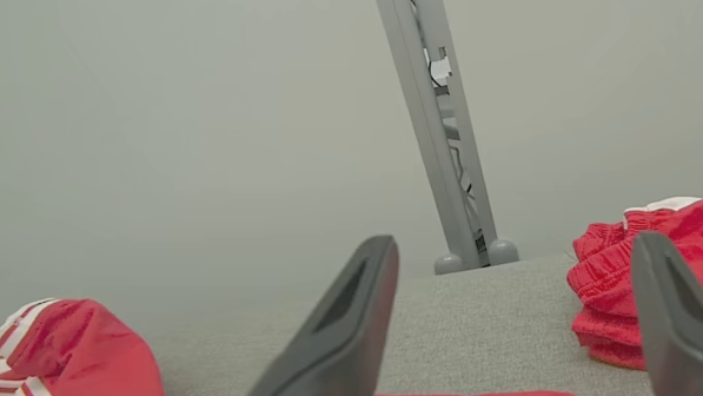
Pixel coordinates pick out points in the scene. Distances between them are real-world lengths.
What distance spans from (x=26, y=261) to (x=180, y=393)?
586 millimetres

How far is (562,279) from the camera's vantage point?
1.325 feet

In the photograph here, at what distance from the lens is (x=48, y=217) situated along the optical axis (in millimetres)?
878

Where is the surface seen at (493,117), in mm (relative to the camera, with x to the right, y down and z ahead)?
(172, -96, 696)

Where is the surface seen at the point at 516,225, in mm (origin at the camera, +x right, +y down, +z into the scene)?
(214, 40, 747)

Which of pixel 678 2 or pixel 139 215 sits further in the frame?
pixel 139 215

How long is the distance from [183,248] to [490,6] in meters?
0.508

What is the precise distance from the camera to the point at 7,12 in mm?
774

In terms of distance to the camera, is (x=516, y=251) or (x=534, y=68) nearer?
(x=534, y=68)

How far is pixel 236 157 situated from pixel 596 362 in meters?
0.567

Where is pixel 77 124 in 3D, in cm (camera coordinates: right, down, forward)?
(-32.6, -9.2, 81.3)

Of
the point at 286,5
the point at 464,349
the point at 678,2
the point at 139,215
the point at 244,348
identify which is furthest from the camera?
the point at 139,215

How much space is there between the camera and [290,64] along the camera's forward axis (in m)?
0.718

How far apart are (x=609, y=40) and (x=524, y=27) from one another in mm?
101

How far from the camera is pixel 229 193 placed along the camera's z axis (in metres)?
0.804

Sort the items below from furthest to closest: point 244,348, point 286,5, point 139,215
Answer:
1. point 139,215
2. point 286,5
3. point 244,348

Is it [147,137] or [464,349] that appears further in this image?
[147,137]

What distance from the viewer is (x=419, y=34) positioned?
68.0cm

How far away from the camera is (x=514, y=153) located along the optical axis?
0.707 metres

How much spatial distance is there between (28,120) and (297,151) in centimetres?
33.2

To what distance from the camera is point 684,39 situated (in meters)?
0.593

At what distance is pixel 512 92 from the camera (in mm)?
677

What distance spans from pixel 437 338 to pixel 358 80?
40.2 centimetres
